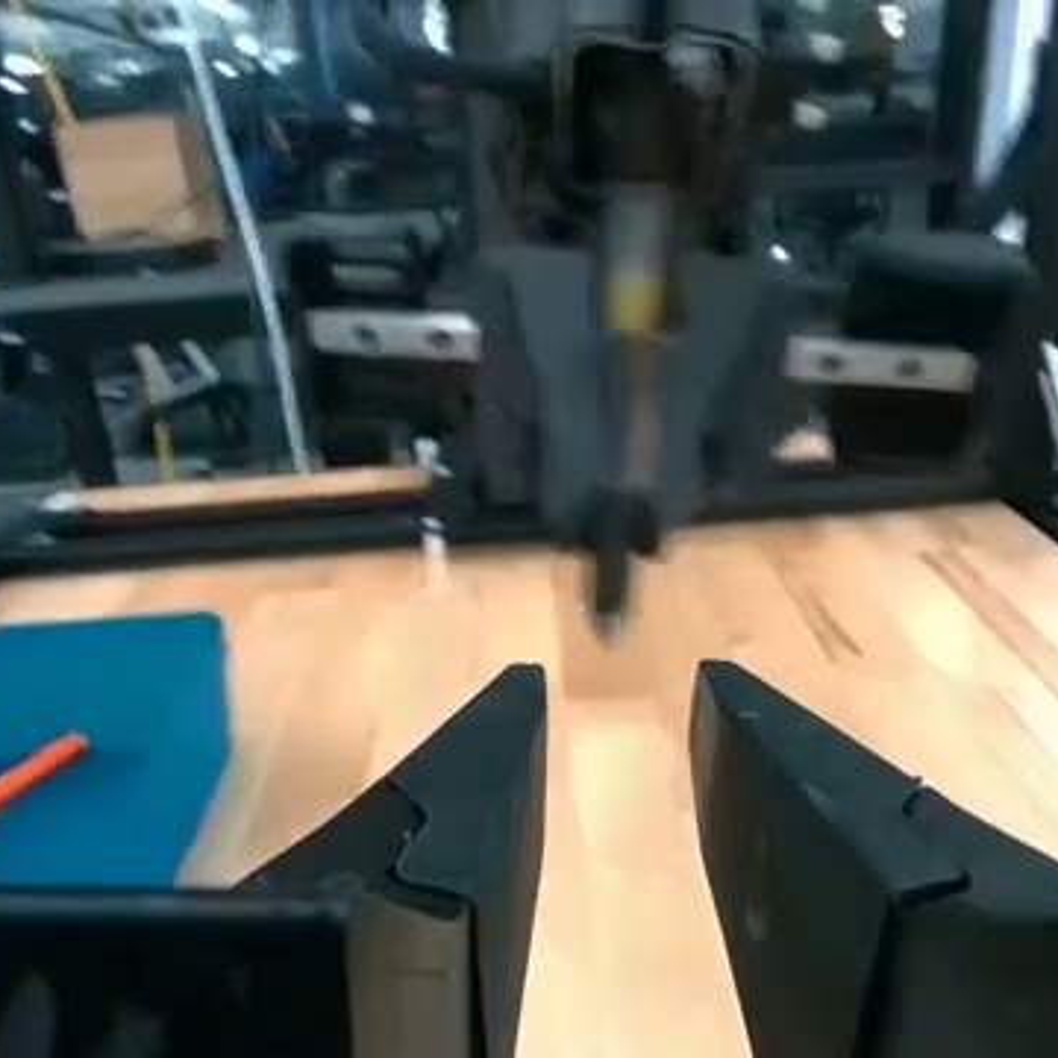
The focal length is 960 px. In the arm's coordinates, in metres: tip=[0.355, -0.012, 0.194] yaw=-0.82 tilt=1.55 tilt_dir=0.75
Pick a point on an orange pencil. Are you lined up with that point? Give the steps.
Orange pencil: pixel (1, 792)
Spot straight below the gripper: below the picture
Offset right in the picture ≈ -0.262 m
Offset up in the picture ≈ 0.259 m
Picture right, in the arm's axes = (cos(yaw), sin(yaw)) = (cos(-0.82), sin(-0.82)) = (0.682, -0.731)
Picture up, in the arm's axes = (-sin(yaw), cos(yaw)) = (0.731, 0.682)
Move = offset right * picture right + offset up * picture up = -0.262 * (0.682, -0.731) + 0.259 * (0.731, 0.682) = (0.011, 0.368) m
New position = tip + move = (0.355, -0.012) + (0.011, 0.368) = (0.366, 0.356) m
Distance to move = sqrt(0.011^2 + 0.368^2) = 0.368 m
Lined up (within 0.02 m)? 0.368 >= 0.02, so no
